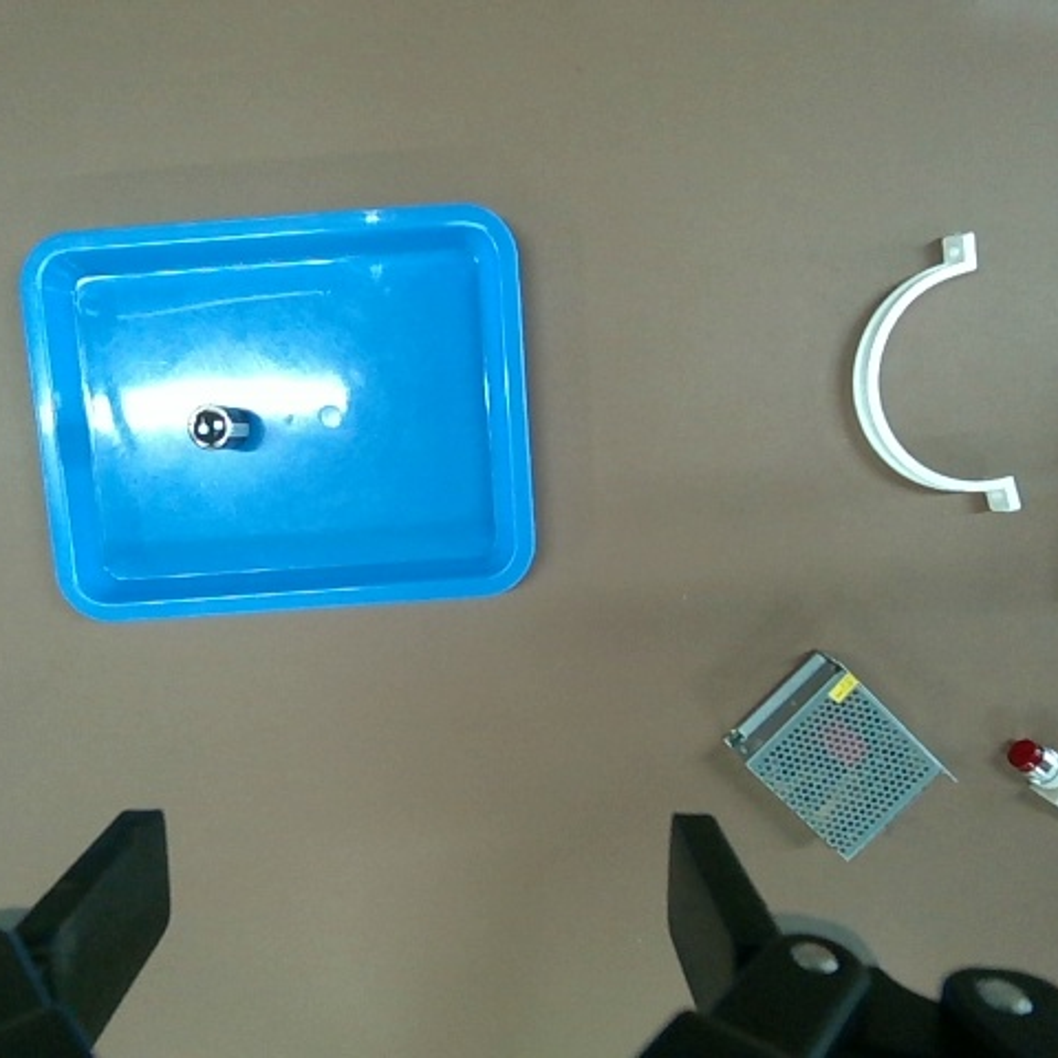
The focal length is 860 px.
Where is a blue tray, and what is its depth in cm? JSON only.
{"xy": [281, 408], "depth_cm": 60.9}
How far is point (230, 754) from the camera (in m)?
0.638
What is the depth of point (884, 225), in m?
0.602
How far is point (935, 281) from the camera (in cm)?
58.8
